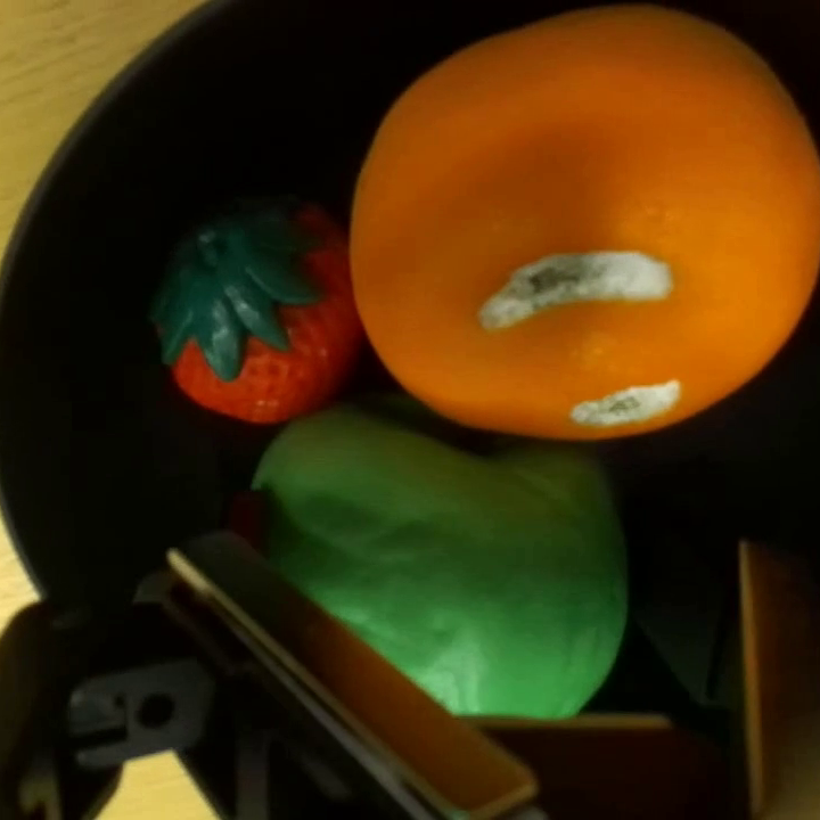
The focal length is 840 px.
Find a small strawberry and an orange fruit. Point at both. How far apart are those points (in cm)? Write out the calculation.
Small strawberry: pixel (255, 317), depth ≈ 16.6 cm
Orange fruit: pixel (593, 201), depth ≈ 11.9 cm
Gap across the image ≈ 5.1 cm
Depth gap = 16.6 − 11.9 = 4.7 cm
Total distance = √(gap across the image² + depth gap²) = √(5.1² + 4.7²) = 6.9 cm
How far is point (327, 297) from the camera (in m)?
0.17
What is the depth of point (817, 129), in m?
0.14
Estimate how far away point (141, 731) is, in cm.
11.2
